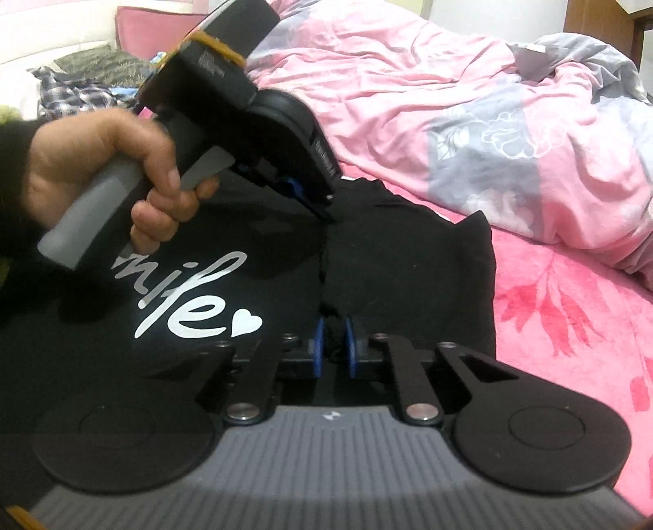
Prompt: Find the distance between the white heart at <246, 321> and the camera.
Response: About 160 mm.

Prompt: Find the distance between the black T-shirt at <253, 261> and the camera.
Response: About 203 mm.

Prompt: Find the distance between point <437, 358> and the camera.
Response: About 82 mm.

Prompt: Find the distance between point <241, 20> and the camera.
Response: About 118 mm.

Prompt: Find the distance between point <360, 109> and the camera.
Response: About 405 mm.

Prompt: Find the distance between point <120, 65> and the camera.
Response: About 687 mm.

